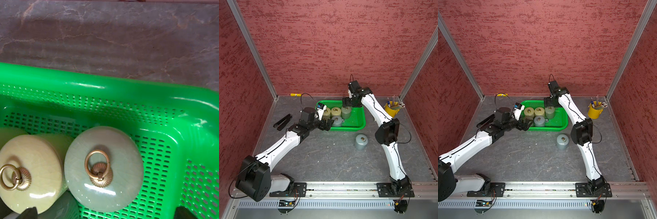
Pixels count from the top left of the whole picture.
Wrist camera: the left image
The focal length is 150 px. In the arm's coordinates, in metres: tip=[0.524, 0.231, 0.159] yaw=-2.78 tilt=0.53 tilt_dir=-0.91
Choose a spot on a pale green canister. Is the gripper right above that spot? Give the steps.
Pale green canister: at (103, 169)
Going straight down, the gripper lands at: (112, 190)
Error right in the image: about -0.008 m
Error up in the image: about 0.019 m
Image right, in the arm's axes = (cos(yaw), sin(yaw)) = (cos(-2.78), sin(-2.78)) = (-0.935, -0.354)
Image up, in the arm's axes = (-sin(yaw), cos(yaw)) = (0.354, -0.935)
Move = error right * image right + error up * image up = -0.008 * (-0.935, -0.354) + 0.019 * (0.354, -0.935) = (0.014, -0.015) m
Target = tip + move = (0.524, 0.231) + (0.014, -0.015) = (0.538, 0.216) m
Length of the move = sqrt(0.014^2 + (-0.015)^2) = 0.021 m
Lined up (within 0.02 m)? 0.021 >= 0.02, so no
